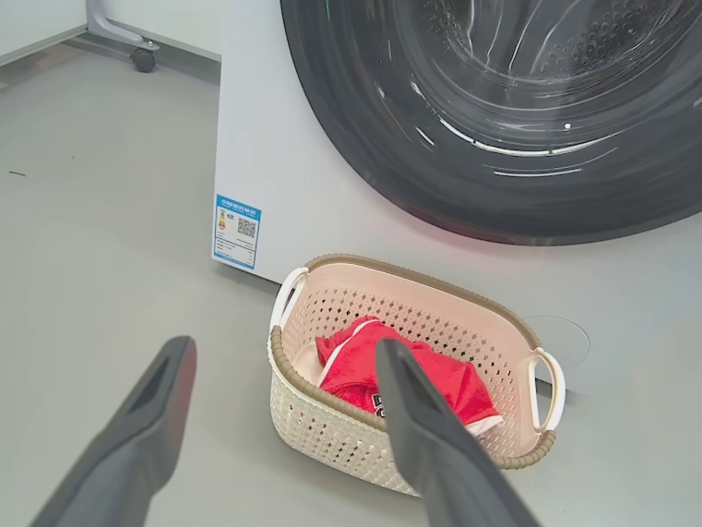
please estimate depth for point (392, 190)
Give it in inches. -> about 17.5 inches
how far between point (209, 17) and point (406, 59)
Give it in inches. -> about 32.5 inches
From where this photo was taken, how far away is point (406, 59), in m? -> about 0.405 meters
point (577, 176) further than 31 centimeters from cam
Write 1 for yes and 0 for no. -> 1
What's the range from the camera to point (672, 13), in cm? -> about 37.2 centimeters
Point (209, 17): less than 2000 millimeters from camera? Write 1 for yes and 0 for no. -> 1
